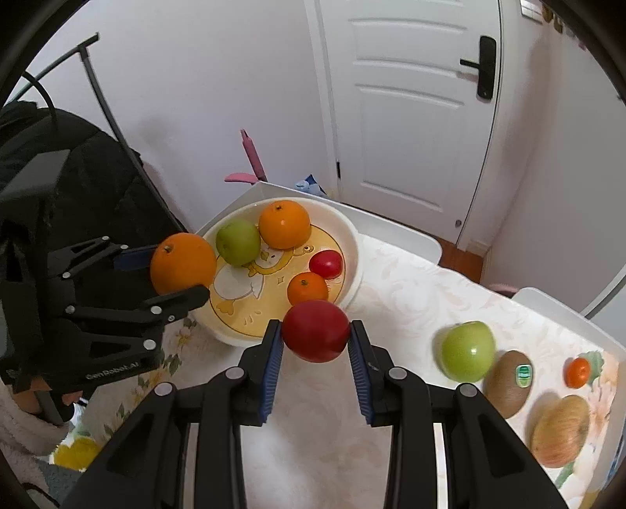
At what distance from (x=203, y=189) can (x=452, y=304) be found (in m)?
0.790

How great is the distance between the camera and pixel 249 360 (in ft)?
0.298

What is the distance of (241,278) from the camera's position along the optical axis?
0.270 meters

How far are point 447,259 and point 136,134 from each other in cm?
141.2

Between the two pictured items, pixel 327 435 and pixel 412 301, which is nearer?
pixel 327 435

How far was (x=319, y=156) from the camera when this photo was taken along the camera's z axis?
46.94 inches

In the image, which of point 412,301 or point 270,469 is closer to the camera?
point 270,469

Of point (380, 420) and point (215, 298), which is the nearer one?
point (380, 420)

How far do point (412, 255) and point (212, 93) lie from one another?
0.761 metres

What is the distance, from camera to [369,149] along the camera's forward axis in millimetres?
1091

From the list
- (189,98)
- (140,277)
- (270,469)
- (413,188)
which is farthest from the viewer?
(413,188)

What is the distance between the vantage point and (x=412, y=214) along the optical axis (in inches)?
48.57

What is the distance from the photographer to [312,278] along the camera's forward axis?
223 mm

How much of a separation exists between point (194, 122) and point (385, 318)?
0.753m

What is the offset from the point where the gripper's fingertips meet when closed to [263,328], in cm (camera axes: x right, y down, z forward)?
(-5.1, 2.4, 9.9)

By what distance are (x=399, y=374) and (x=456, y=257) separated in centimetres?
128.8

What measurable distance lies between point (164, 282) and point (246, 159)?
800mm

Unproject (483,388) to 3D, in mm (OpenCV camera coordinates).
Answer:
(159, 113, 161)

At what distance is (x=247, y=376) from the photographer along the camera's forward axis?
0.262 feet

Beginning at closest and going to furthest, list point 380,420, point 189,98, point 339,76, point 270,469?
point 380,420 < point 270,469 < point 189,98 < point 339,76

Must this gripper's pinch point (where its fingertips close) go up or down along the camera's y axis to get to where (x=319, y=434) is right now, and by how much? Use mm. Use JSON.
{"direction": "down", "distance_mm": 103}

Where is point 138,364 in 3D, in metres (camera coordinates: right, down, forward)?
(-0.097, 0.054, 0.099)

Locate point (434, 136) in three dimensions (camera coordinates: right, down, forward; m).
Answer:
(0.522, -0.563, 0.832)

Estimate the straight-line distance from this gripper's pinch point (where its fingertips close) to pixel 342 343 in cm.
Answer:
2.2

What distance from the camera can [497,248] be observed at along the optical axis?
89.1 centimetres

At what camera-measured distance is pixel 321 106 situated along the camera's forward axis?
1.013 metres

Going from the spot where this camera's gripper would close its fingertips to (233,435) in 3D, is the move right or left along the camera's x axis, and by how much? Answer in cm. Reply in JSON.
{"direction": "left", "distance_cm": 2.4}
